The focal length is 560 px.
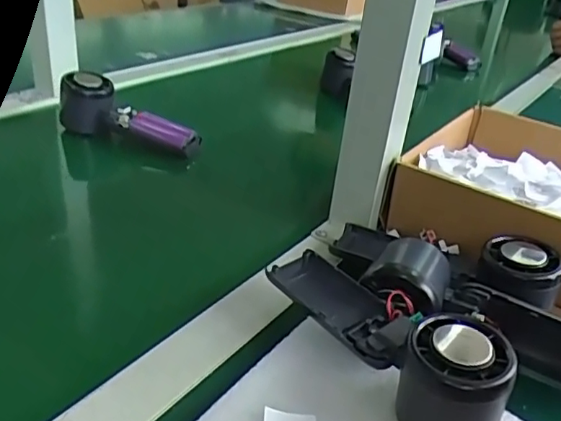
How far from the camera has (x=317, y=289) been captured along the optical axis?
373mm

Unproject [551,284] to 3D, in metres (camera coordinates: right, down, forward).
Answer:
(0.179, 0.049, 0.372)

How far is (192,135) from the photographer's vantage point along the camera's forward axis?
23.78 inches

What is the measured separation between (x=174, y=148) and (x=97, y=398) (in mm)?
331

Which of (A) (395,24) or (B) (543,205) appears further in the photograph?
(B) (543,205)

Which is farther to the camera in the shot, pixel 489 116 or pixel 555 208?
pixel 489 116

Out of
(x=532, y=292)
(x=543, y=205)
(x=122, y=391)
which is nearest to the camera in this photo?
(x=122, y=391)

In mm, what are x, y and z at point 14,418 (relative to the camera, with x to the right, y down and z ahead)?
(-433, 338, 915)

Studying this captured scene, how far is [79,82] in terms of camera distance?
0.622m

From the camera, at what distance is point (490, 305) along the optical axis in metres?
0.362

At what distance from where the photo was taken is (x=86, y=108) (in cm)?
62.0

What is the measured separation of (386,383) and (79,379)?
77.5 cm

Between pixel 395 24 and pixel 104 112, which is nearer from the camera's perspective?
pixel 395 24

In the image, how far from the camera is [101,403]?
0.315m

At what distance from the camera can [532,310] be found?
0.352m

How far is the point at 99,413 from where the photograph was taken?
30.9 centimetres

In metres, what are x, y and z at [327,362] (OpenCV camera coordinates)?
(0.029, 0.093, 0.343)

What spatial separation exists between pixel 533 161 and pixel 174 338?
34.8cm

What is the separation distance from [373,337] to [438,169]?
230mm

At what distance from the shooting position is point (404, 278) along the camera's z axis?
35.9 centimetres

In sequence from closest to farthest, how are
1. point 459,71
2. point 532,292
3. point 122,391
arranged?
point 122,391 < point 532,292 < point 459,71

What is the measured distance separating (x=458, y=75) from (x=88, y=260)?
0.733 metres

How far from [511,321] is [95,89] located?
48.2cm
